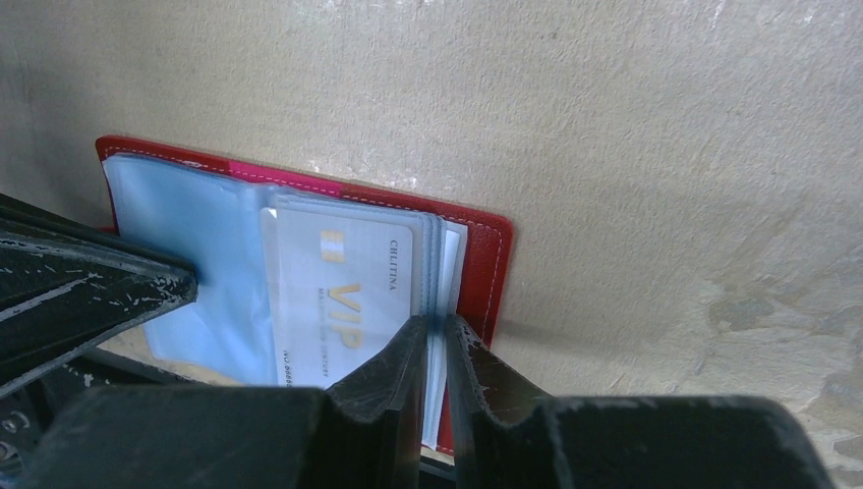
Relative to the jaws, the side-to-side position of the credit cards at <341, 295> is 3.3 centimeters left.
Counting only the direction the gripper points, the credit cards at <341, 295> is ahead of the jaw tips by 1.4 centimeters.
